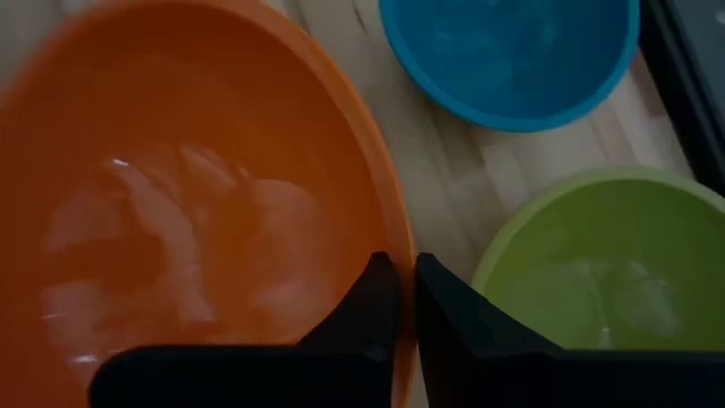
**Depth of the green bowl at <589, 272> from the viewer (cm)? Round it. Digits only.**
24

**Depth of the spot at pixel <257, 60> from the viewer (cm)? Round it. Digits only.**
13

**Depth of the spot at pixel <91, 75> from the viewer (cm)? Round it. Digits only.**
14

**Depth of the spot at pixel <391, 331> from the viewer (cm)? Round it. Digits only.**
7

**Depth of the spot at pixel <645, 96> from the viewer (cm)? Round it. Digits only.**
29

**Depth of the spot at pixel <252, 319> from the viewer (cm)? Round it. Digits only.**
15

